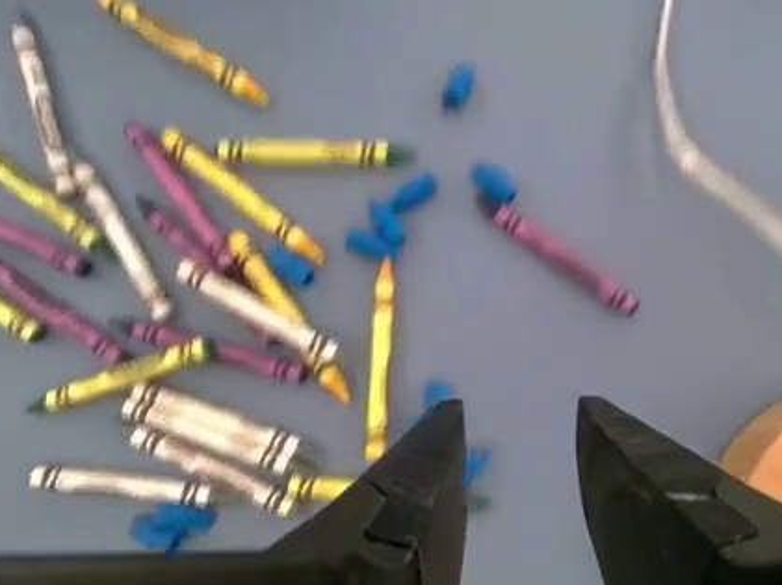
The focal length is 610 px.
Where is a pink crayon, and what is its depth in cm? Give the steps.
Pixel: (506, 216)
Endpoints: (480, 197), (634, 311)
Size in the image = √((634 − 480)² + (311 − 197)²) = 192 px
True size ≈ 8.9 cm
Distance = focal length × true size / size in the image = 610 × 8.9 / 192 = 28.3 cm
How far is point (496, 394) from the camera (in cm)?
28.1
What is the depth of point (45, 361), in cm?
27.0
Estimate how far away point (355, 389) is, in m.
0.277
